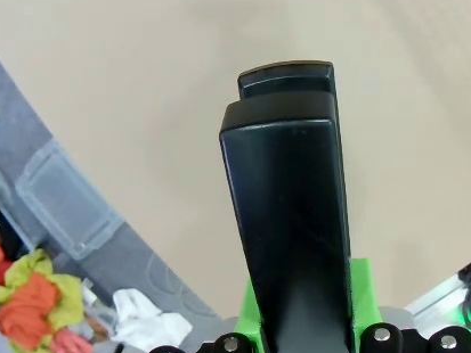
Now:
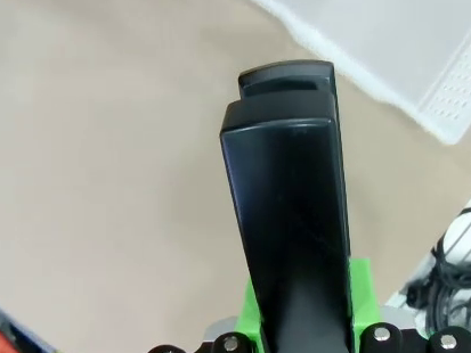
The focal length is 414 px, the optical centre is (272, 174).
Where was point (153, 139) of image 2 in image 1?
[345, 44]
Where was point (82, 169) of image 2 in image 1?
[261, 48]
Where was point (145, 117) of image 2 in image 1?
[345, 22]
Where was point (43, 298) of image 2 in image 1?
[148, 172]
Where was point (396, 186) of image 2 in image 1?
out of view
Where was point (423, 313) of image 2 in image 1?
[466, 289]
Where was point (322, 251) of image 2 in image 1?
on the gripper
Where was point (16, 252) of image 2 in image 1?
[138, 113]
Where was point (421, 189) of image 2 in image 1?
out of view
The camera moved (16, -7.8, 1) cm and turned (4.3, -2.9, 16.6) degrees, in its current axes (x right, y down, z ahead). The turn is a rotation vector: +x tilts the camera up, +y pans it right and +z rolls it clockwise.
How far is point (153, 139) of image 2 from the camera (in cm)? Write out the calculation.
Same point in image 1: (345, 44)
Lens distortion: too large to triangulate
Estimated depth ≈ 36.3 cm
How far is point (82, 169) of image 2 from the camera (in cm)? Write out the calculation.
Same point in image 1: (261, 48)
Lens distortion: too large to triangulate
Estimated depth ≈ 36.7 cm
